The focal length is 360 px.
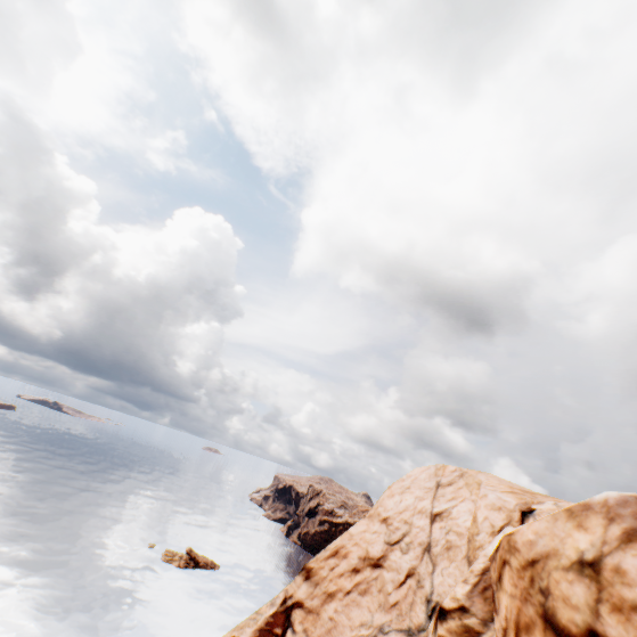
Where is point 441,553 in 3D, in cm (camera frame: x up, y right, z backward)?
(-2366, 1227, -3655)

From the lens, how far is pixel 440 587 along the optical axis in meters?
33.5

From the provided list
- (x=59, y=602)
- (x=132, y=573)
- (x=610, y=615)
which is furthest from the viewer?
(x=132, y=573)

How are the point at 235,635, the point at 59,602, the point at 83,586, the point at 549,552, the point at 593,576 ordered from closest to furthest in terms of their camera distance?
the point at 593,576
the point at 549,552
the point at 235,635
the point at 59,602
the point at 83,586

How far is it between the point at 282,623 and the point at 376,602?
1246 centimetres

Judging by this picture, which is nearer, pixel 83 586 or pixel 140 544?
pixel 83 586

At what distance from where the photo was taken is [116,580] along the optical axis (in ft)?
169

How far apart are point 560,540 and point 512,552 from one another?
5.93 feet

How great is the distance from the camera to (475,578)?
60.6 feet

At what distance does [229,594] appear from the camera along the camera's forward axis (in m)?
58.4

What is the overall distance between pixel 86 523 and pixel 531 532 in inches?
3210

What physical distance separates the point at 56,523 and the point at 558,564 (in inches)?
3156

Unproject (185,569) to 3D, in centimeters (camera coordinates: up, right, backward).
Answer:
(-4302, -2260, -6225)

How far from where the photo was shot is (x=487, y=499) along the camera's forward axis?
34.4 metres

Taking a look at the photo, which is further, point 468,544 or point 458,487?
point 458,487

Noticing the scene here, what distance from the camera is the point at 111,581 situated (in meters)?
50.7

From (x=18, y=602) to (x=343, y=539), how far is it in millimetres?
36843

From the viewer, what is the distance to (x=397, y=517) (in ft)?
147

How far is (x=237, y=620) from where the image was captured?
51.3 metres

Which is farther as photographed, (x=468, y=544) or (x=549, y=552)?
(x=468, y=544)

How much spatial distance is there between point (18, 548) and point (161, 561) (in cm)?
2090

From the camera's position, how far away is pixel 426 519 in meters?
41.5

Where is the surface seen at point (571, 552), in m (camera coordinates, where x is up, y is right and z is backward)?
(-6.81, 7.29, -10.57)
